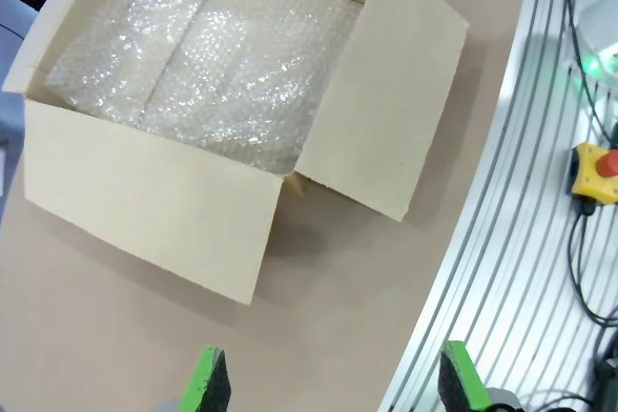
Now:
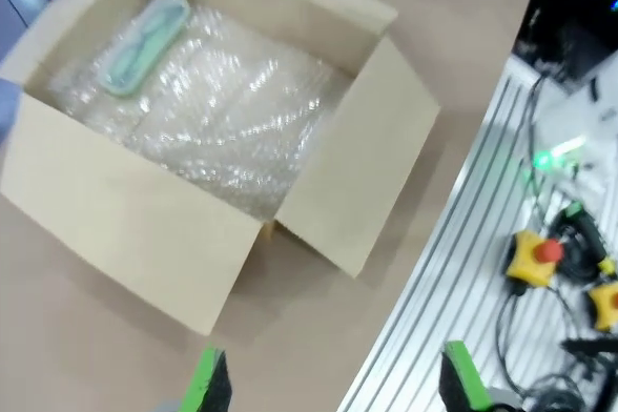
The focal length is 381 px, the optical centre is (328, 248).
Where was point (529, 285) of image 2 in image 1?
[597, 202]
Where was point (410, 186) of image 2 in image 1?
[450, 109]
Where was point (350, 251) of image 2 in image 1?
[389, 193]
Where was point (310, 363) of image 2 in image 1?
[367, 317]
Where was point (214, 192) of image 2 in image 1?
[233, 154]
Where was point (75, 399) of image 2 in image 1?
[134, 387]
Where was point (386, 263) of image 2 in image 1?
[435, 197]
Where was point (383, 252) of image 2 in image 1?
[430, 186]
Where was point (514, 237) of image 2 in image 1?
[575, 151]
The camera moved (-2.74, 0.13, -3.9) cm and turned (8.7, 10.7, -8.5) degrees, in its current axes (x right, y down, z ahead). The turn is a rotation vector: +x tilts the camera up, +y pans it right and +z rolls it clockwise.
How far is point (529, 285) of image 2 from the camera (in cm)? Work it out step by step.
Same point in image 1: (597, 202)
Lens distortion: too large to triangulate
Estimated depth ≈ 62.0 cm
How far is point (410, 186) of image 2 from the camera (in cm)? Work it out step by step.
Same point in image 1: (450, 109)
Lens distortion: too large to triangulate
Estimated depth ≈ 46.9 cm
